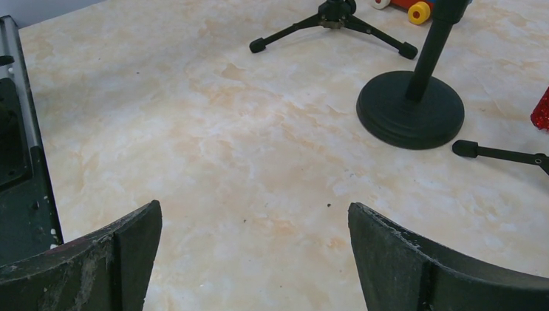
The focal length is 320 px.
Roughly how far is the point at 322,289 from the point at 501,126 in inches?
10.23

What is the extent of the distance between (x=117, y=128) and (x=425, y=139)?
1.115 feet

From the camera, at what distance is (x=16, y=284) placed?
58mm

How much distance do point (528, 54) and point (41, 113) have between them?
24.48 inches

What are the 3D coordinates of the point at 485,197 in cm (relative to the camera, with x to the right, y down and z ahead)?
(19.0, 3.8, 29.2)

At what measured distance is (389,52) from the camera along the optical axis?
1.410 feet

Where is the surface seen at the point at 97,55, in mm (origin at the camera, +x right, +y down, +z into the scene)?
(-264, -149, 467)

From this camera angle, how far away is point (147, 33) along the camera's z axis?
1.618 ft

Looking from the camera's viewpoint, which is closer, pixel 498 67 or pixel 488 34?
pixel 498 67

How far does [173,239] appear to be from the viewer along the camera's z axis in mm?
280

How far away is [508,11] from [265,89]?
379mm

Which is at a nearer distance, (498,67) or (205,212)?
(205,212)

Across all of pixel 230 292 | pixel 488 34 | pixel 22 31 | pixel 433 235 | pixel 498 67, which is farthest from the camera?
pixel 22 31

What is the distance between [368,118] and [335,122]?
1.36 inches

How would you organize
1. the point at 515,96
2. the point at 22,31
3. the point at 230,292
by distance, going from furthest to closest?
the point at 22,31 > the point at 515,96 > the point at 230,292

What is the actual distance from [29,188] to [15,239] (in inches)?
2.35

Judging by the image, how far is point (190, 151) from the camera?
1.124 ft

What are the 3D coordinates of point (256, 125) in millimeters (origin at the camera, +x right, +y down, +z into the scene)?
(-21, -33, 361)

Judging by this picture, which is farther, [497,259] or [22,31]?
[22,31]

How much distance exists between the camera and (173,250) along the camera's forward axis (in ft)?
0.901

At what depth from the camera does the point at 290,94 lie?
39.0 centimetres

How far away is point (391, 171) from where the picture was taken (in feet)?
1.032

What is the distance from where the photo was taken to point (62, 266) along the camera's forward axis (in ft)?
0.242
